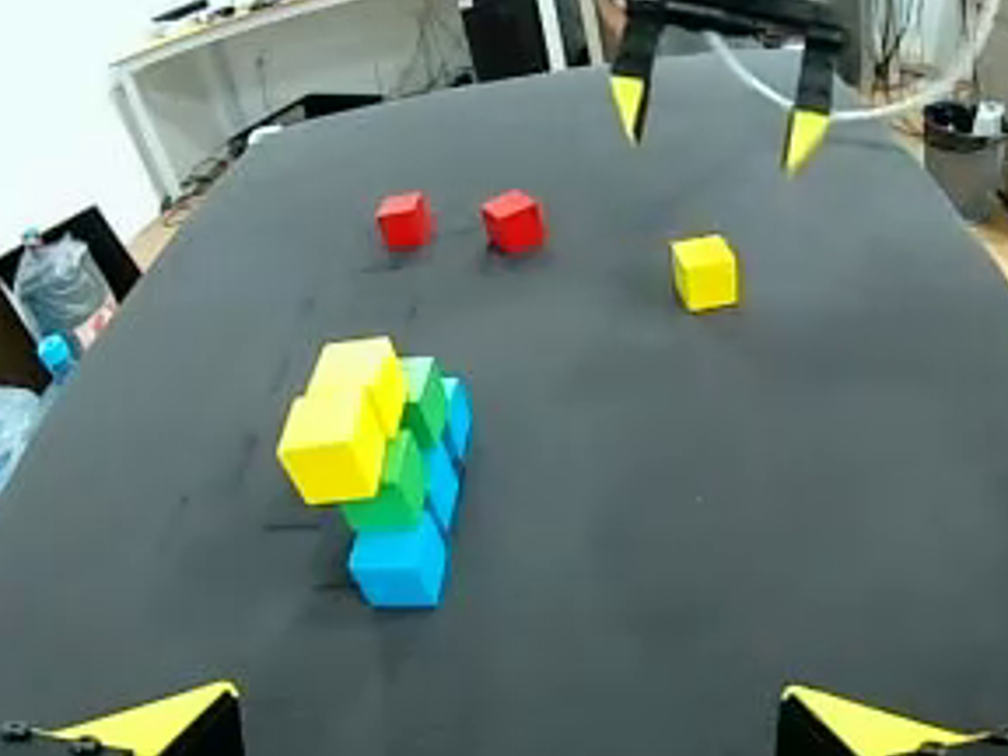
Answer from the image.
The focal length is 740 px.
What is the direct line distance between the green cube at (397, 502) and the red cube at (407, 222) (cm)? Return JSON.
=> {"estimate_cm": 29.7}
Would a 6.8 centimetres slot accommodate the yellow cube at (327, 446) widthwise? Return JSON.
=> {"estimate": true}
Of the red cube at (407, 222) and the green cube at (397, 502), which sits deeper in the scene? Return JSON.
=> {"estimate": "red cube"}
